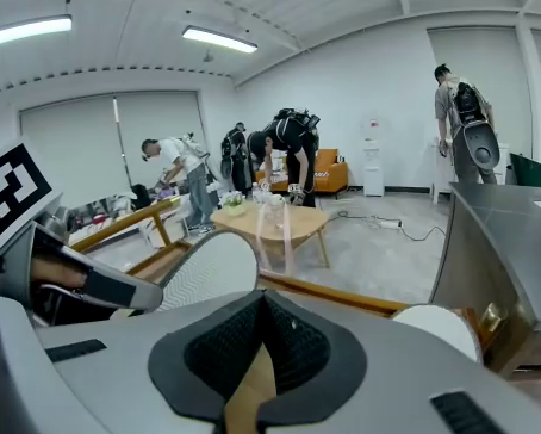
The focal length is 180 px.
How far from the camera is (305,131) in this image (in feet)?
5.459

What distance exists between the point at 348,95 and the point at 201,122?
9.610 ft

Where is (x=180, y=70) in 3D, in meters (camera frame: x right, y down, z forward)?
(-1.759, -2.849, 2.667)

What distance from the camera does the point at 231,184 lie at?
3766 mm

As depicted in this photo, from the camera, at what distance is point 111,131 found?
2261 mm

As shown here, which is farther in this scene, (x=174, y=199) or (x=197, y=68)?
(x=197, y=68)

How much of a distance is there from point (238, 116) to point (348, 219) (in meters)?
3.535

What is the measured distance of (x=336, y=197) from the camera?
2728 millimetres

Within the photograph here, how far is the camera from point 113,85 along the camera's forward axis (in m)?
1.944

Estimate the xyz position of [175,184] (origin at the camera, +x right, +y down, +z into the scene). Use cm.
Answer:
(-186.6, -63.1, 325.4)

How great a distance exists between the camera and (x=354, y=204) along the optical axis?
2359mm

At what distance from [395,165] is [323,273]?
2.243 metres

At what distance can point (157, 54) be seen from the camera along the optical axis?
6.275ft

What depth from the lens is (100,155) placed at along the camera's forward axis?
2231mm

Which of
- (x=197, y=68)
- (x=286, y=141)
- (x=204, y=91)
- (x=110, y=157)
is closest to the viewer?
(x=286, y=141)

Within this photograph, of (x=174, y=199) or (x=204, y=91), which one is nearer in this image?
(x=174, y=199)

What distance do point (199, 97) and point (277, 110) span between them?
5.514 ft

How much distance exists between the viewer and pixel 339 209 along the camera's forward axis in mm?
2285

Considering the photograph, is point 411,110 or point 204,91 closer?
point 411,110

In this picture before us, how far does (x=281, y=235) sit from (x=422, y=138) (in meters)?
2.638

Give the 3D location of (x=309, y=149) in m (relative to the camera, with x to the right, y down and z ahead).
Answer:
(0.398, -0.681, 1.740)

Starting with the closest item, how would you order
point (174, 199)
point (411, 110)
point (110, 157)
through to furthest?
1. point (174, 199)
2. point (411, 110)
3. point (110, 157)

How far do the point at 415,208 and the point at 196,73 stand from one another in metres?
4.494
